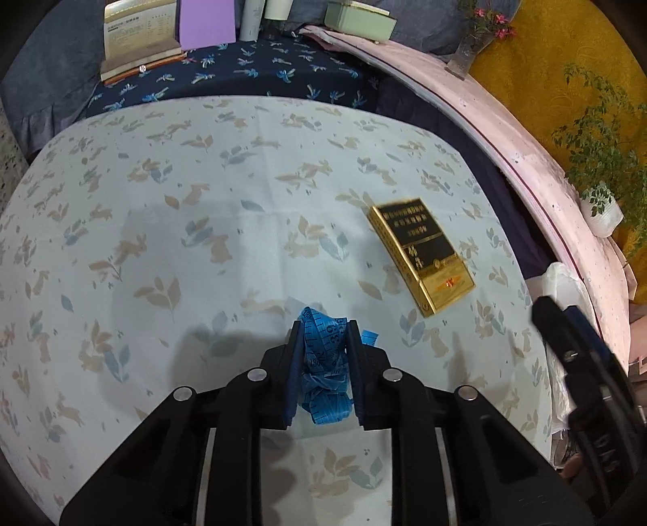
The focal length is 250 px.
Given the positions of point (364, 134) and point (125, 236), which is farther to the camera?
point (364, 134)

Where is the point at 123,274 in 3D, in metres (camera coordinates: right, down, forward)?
(-0.132, 0.008, 0.125)

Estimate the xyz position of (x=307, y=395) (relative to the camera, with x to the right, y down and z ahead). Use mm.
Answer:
(-8, 63, 106)

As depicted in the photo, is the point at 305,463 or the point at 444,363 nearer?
the point at 305,463

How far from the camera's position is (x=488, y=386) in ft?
0.481

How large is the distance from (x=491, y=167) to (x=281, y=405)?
0.586 metres

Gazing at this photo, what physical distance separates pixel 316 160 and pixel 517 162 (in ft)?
1.191

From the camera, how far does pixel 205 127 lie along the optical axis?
0.209 metres

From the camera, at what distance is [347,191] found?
20.2 centimetres

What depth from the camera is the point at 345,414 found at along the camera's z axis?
0.336ft

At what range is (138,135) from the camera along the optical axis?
0.616 ft

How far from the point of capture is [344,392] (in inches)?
4.19

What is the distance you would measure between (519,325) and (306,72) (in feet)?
1.884

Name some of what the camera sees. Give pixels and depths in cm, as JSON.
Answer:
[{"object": "floral-cloth table", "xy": [162, 227], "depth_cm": 14.9}, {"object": "crumpled blue measuring tape", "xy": [326, 364], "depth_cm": 10.7}]

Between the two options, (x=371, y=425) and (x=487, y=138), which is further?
(x=487, y=138)

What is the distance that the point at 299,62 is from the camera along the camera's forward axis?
44.3 cm

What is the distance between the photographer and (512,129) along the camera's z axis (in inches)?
19.23

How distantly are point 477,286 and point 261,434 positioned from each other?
202 mm
